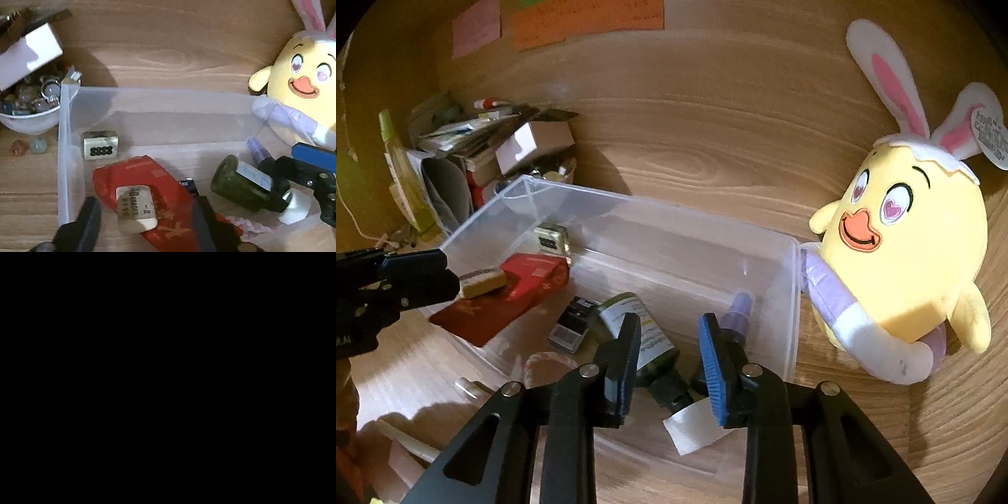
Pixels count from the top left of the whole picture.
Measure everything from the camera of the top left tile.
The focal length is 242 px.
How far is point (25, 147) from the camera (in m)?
0.236
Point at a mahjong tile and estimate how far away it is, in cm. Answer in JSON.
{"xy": [100, 143], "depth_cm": 23.0}
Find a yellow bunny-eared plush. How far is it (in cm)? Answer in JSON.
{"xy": [319, 93], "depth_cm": 25.2}
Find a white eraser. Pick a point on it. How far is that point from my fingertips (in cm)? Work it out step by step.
Where the fingertips would meet: at (147, 205), depth ≈ 13.1 cm
White eraser: at (135, 207), depth ≈ 14.6 cm
Ahead = object depth - fingertip depth = 14.6 - 13.1 = 1.5 cm
Right of the fingertips ≈ -0.7 cm
Down from the fingertips ≈ 0.6 cm
Distance = √(ahead² + right² + down²) = √(1.5² + (-0.7)² + 0.6²) = 1.8 cm
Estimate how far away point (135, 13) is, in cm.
26.0
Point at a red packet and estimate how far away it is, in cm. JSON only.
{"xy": [166, 206], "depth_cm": 16.8}
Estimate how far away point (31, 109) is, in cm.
20.7
